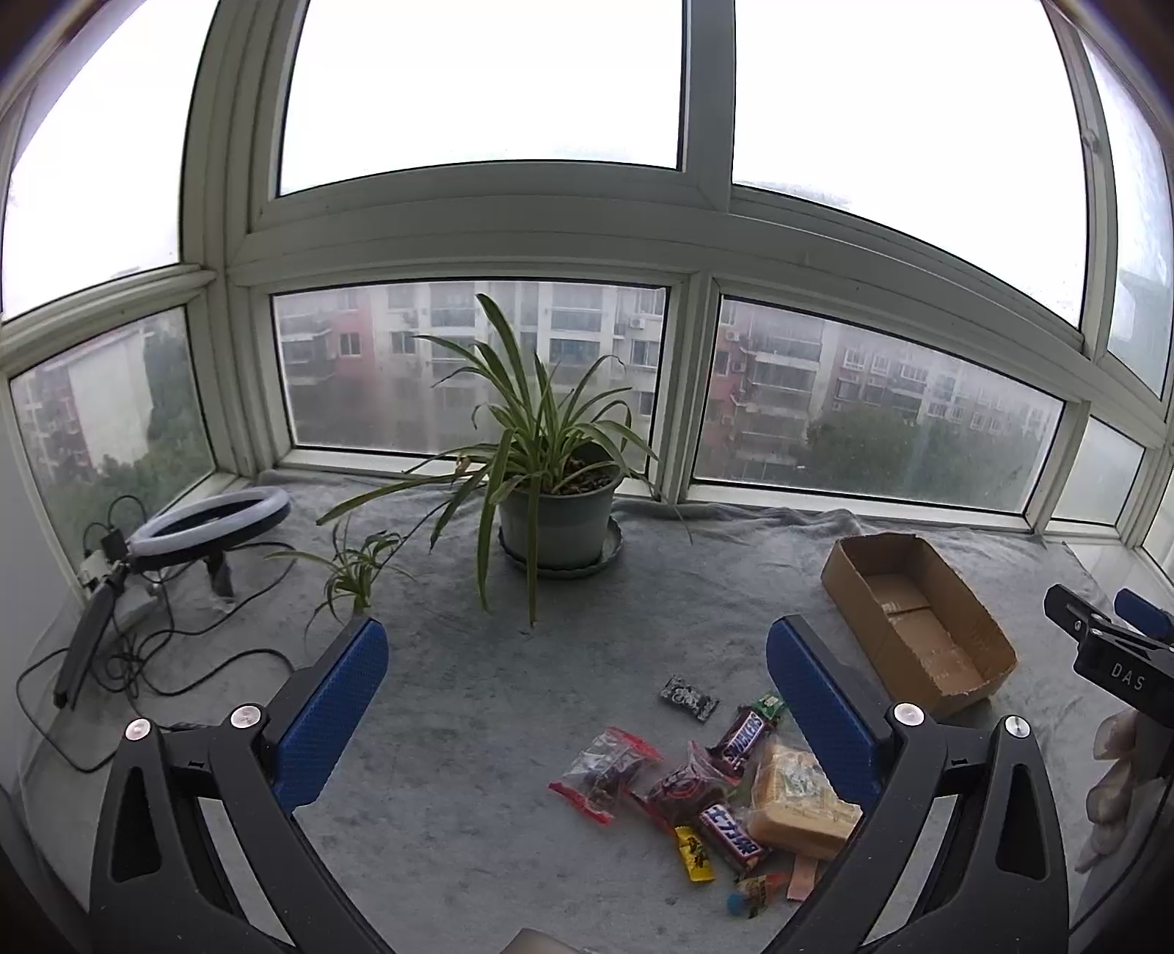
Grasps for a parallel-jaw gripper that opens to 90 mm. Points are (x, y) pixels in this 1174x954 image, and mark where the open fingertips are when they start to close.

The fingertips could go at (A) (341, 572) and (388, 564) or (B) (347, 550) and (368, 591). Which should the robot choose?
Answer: B

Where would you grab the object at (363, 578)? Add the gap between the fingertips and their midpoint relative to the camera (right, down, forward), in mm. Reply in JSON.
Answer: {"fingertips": [[340, 553], [373, 589]], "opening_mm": 76, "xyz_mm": [-227, 84, 415]}

